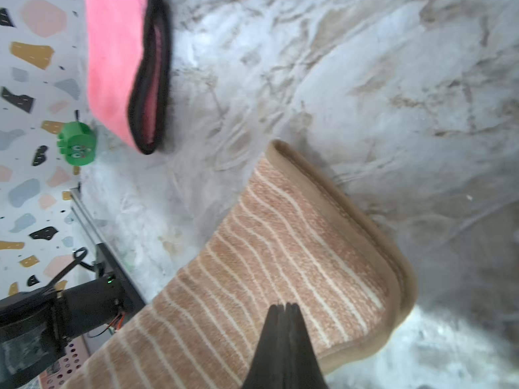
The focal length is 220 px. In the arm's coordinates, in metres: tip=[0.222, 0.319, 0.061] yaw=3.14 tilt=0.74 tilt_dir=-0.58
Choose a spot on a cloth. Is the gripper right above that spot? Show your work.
Cloth: at (295, 247)
Spot straight below the gripper: (327, 282)
Gap right in the image ≈ -0.021 m
Gap up in the image ≈ 0.014 m
Image right, in the arm's axes = (cos(yaw), sin(yaw)) = (cos(3.14), sin(3.14)) = (-1.000, 0.002)
Image up, in the arm's axes = (-sin(yaw), cos(yaw)) = (-0.002, -1.000)
Move = gap right · image right + gap up · image up = -0.021 · (-1.000, 0.002) + 0.014 · (-0.002, -1.000) = (0.021, -0.014) m
New position = tip + move = (0.222, 0.319) + (0.021, -0.014) = (0.243, 0.305) m
Length of the move = √(0.021² + (-0.014)²) = 0.025 m
Lined up (within 0.02 m)? 0.025 ≥ 0.02, so no
